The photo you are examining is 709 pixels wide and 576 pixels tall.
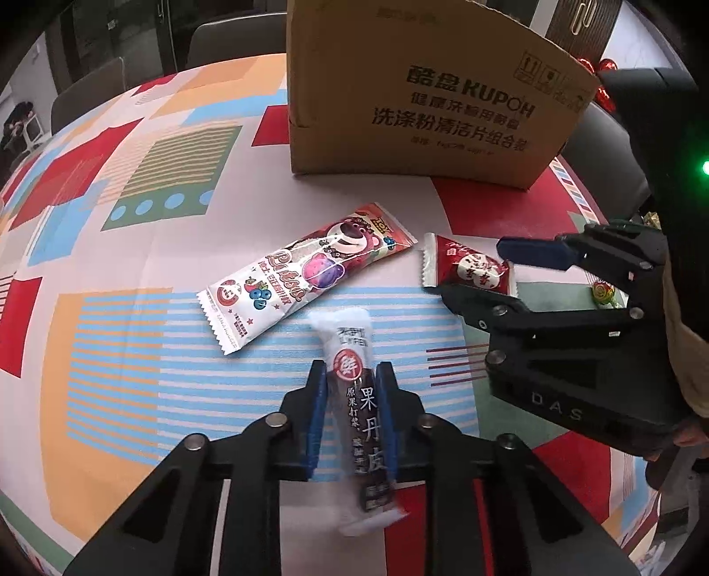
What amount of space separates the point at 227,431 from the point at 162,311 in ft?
0.254

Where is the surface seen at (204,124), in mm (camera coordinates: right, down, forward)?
(-159, -193, 218)

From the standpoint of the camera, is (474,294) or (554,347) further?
(474,294)

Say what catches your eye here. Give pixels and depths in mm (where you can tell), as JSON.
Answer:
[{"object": "colourful cloth", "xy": [111, 275]}, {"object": "cardboard box", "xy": [434, 98], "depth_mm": 130}, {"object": "small round sweet", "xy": [603, 295]}, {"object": "pink bear lollipop packet", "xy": [306, 275], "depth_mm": 137}]

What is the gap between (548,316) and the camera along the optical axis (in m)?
0.085

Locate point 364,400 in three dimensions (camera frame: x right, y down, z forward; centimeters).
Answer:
(0.6, 4.1, 10.9)

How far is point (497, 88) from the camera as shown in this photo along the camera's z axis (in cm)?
11.7

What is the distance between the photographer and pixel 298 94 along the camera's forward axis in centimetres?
12.1

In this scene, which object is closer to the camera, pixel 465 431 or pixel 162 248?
pixel 465 431

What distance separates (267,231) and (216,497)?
14.4cm

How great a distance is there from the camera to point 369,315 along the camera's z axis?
0.436 feet

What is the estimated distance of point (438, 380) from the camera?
0.131 metres

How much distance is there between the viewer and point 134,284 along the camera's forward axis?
0.437 ft

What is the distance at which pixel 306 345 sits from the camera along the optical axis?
0.132 metres

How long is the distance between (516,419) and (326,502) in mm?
112

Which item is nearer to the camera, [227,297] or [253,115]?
[227,297]

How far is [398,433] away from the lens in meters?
0.076

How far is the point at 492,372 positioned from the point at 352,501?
8.3 cm
